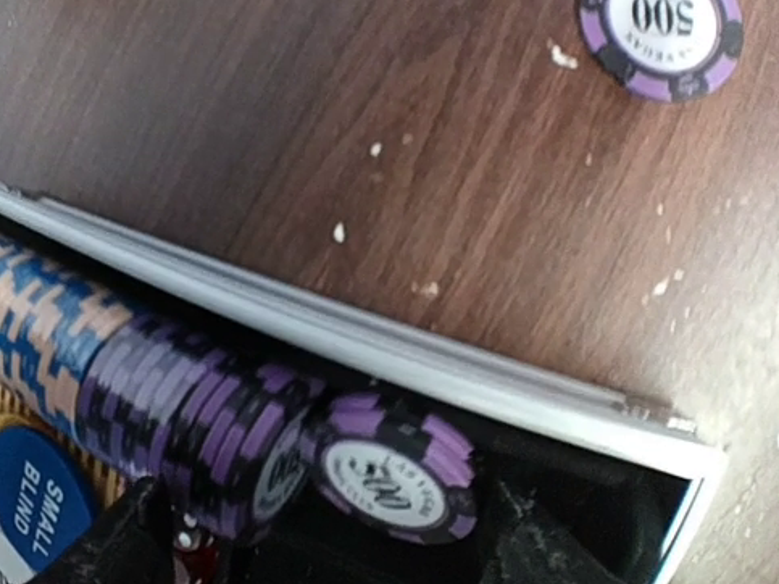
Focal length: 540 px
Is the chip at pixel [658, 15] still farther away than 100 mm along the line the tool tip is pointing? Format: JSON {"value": false}
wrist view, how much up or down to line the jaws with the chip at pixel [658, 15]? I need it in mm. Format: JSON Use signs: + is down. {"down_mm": -89}
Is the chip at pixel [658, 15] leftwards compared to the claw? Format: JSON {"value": false}
